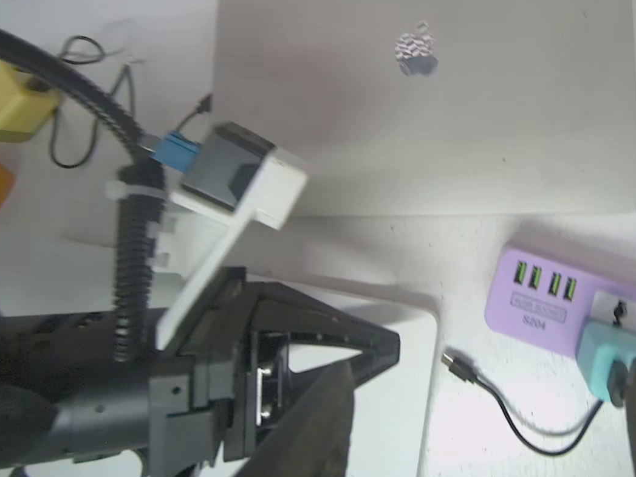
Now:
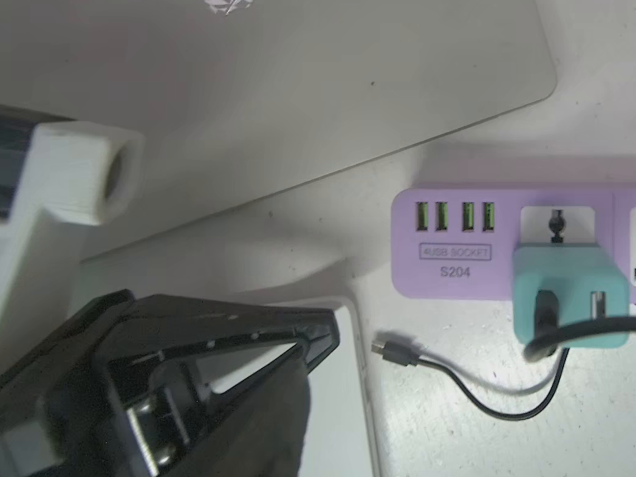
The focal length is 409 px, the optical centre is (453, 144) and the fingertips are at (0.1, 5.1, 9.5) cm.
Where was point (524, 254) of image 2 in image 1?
[593, 327]
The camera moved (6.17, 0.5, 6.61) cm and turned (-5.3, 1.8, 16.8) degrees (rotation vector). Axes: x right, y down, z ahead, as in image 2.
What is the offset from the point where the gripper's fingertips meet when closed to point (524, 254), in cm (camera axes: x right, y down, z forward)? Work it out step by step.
Match in image 1: (593, 327)
Lens distortion: small
With the camera's turn undone = (593, 327) rotated by (5.3, -1.8, -16.8) degrees = (614, 238)
Shift in x = 614 - 524 = 90 px
Pixels from centre = 614 - 453 = 161 px
Depth = (focal length * move right - pixels from centre * move ahead) / shift = (409 * 6.17 - 161 * 6.61) / 90 = (2523.53 - 1064.21) / 90 = 1459.32 / 90 = 16.2 cm
Right of the camera ≈ 2.8 cm
Down from the camera ≈ 4.1 cm
Offset = (right, down, depth) - fingertips = (2.8, 4.1, 16.2) - (0.1, 5.1, 9.5) = (2.7, -1.0, 6.7) cm
Would the fingertips close on that exact spot? no
